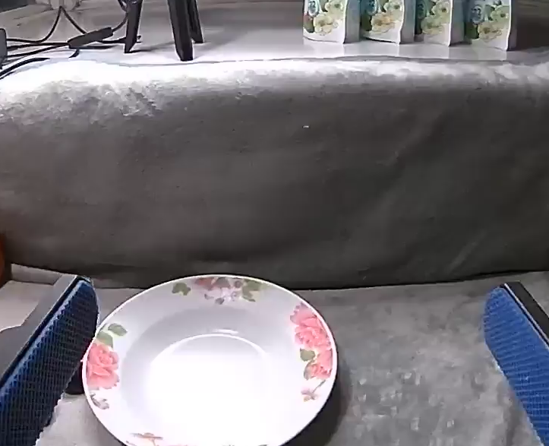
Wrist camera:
> The spot at pixel (418,265) or the spot at pixel (128,340): which one is nearer the camera?
the spot at pixel (128,340)
> How far away from the viewer does the spot at pixel (372,26) sit? No need to be exact. Don't use digits.
forty-nine centimetres
> which one closer to camera, the spot at pixel (319,405) or the spot at pixel (472,197)?
the spot at pixel (319,405)
> The spot at pixel (472,197) to the spot at pixel (128,340), how far? No need to be exact. Don't use digits.
thirty centimetres
> Estimate how far from the lens the spot at pixel (472,240) is. No need to be exact. Don't use digits.
thirty-nine centimetres
> How far from the camera would you say the spot at pixel (11,78) is? No need to be exact. Don't use digits.
thirty-six centimetres
